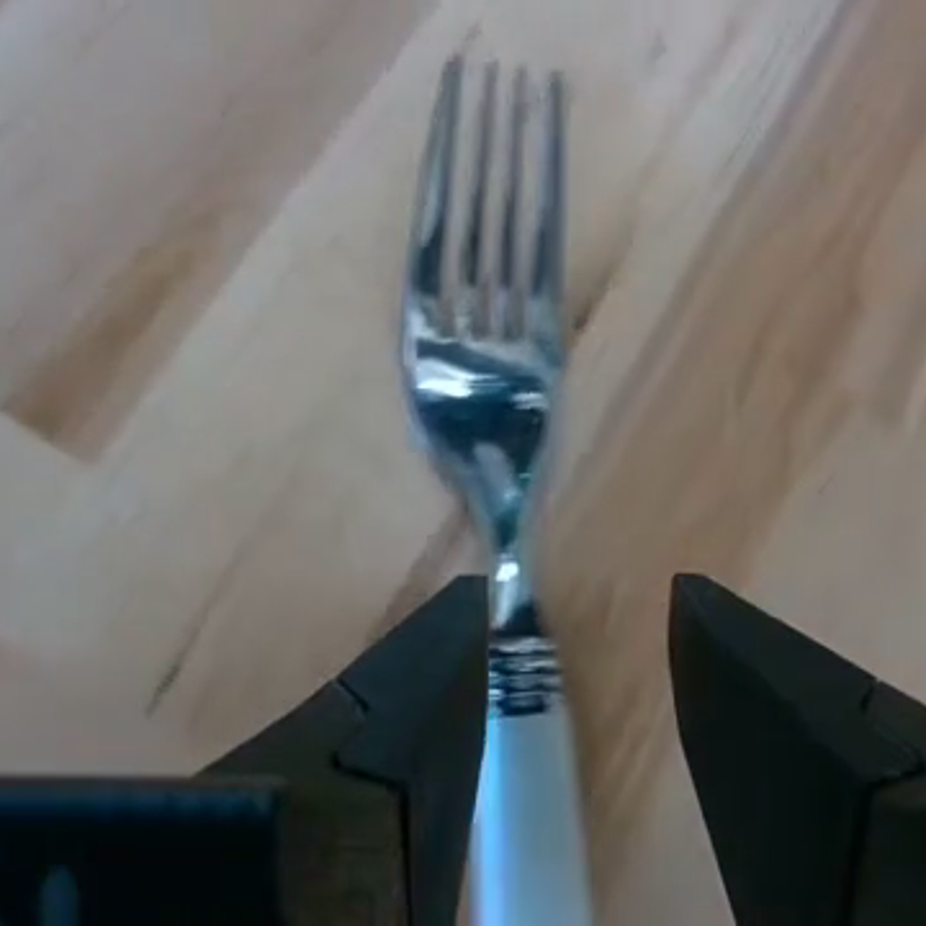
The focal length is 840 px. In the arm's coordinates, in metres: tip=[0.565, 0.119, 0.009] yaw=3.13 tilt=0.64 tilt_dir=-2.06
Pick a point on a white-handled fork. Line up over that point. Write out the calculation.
White-handled fork: pixel (497, 490)
Going straight down, the gripper lands at: (564, 617)
Gap right in the picture ≈ -0.011 m
Gap up in the picture ≈ 0.017 m
Picture right, in the arm's axes = (cos(yaw), sin(yaw)) = (cos(3.13), sin(3.13)) = (-1.000, 0.012)
Picture up, in the arm's axes = (-sin(yaw), cos(yaw)) = (-0.012, -1.000)
Move = gap right · picture right + gap up · picture up = -0.011 · (-1.000, 0.012) + 0.017 · (-0.012, -1.000) = (0.011, -0.017) m
Target = tip + move = (0.565, 0.119) + (0.011, -0.017) = (0.576, 0.102) m
Distance to move = √(0.011² + (-0.017)²) = 0.02025 m
Lined up to begin with (within 0.02 m)? 0.02025 ≥ 0.02, so no
